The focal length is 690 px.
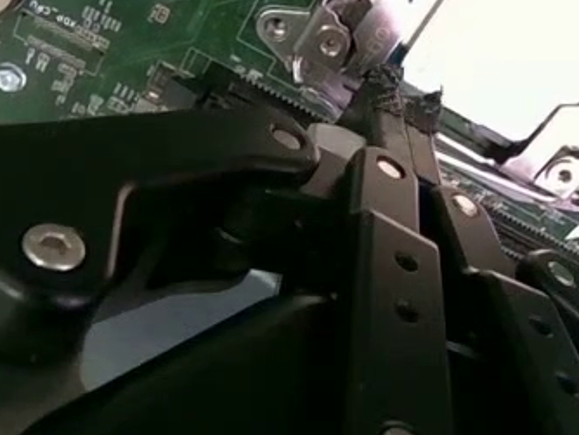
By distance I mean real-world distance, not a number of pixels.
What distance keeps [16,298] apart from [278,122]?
5.8 cm

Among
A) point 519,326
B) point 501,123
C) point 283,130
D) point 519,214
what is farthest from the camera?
point 519,214

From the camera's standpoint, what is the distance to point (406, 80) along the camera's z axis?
0.523ft

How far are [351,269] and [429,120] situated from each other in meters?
0.071

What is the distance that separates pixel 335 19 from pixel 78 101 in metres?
0.071

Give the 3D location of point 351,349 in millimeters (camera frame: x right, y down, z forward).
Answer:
(7, 14, 74)

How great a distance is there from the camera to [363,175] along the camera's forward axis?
0.112 meters

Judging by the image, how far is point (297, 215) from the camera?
0.109m

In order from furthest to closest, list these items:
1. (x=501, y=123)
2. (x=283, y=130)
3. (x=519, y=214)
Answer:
(x=519, y=214) > (x=501, y=123) > (x=283, y=130)

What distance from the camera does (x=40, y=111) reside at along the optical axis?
7.16 inches

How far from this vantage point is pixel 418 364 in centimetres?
7.5

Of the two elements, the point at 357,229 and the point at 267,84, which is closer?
the point at 357,229

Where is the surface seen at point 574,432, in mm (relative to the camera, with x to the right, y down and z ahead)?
(31, 23, 75)

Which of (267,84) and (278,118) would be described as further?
(267,84)

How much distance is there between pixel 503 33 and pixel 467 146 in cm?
3.3

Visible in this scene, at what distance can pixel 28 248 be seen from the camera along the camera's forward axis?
0.238ft

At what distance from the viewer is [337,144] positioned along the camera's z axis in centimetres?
13.1

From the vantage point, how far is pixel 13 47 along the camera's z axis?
17.2 cm

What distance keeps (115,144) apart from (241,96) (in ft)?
0.259

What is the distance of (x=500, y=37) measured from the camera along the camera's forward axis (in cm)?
15.1

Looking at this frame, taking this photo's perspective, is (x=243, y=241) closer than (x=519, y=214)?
Yes

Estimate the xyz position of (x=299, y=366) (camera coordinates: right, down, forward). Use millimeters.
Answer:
(1, 17, 79)
